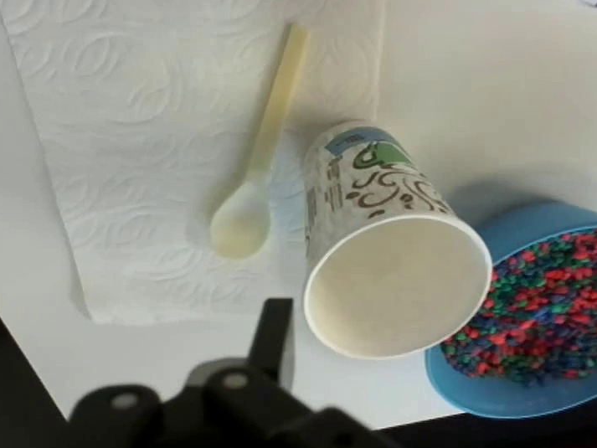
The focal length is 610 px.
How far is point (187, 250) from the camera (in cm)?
38.1
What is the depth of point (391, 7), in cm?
30.7
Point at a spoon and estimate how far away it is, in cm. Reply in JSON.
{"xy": [267, 137], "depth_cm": 33.6}
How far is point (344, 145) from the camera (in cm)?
30.5
